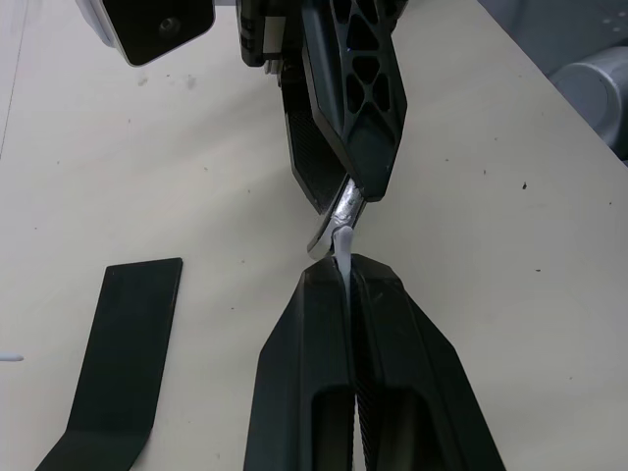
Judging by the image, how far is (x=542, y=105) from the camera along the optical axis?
0.684ft

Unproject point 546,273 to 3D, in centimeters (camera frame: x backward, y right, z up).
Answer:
(-16.8, 10.4, -1.7)

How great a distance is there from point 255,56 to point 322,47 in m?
0.048

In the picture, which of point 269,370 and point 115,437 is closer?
point 269,370

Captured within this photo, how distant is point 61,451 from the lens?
0.203 metres

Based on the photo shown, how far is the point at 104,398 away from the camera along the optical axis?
0.209m

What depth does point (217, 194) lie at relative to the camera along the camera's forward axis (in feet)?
0.836

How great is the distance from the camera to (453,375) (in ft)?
0.207

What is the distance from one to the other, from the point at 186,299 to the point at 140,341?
3.4cm

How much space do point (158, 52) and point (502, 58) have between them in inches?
7.91

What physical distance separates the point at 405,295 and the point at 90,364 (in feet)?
0.717

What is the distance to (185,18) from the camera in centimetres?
13.5

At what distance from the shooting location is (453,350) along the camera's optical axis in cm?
6.7

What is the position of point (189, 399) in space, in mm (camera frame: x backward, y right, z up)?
(-197, -62, -85)

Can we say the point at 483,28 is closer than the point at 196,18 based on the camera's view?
No

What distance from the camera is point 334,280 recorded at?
0.078 m

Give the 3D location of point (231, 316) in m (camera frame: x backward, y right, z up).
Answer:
(-0.211, -0.044, -0.045)

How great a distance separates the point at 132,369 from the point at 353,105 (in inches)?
7.46

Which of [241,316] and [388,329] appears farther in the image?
[241,316]

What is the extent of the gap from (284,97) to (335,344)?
4.98 inches

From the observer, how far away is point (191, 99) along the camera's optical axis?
1.014 feet

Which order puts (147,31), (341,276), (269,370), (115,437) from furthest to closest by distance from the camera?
(115,437)
(147,31)
(341,276)
(269,370)

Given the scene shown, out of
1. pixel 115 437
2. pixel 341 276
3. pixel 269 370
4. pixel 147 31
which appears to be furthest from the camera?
pixel 115 437
